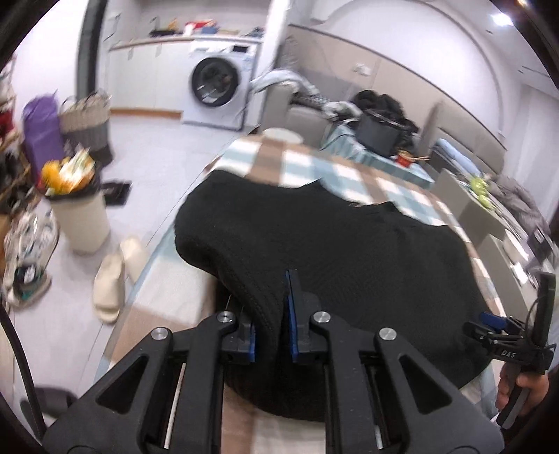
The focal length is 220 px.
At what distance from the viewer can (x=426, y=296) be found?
0.664 feet

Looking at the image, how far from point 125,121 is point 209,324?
2427mm

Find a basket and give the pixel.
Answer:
(84, 122)

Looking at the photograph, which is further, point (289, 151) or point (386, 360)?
point (289, 151)

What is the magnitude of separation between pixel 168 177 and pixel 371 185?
3.482 ft

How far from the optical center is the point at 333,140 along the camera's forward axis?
4.574ft

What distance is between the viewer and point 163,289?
18.2 centimetres

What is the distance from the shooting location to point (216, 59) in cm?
138.9

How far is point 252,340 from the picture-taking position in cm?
7.1

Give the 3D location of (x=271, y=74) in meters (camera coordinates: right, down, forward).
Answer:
(-0.023, -1.109, 1.358)

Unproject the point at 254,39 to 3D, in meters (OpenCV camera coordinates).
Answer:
(-0.163, -1.522, 1.322)

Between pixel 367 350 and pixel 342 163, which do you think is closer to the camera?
pixel 367 350

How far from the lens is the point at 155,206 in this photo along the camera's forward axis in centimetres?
91.7

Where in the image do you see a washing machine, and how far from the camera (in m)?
(220, 87), 1.593 m

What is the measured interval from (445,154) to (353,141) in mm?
1746

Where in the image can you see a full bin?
(79, 213)

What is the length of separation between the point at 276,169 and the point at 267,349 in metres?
0.373

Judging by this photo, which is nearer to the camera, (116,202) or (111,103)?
(116,202)

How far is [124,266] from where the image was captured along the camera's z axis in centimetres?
61.6

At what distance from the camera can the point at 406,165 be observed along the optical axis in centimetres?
105.9
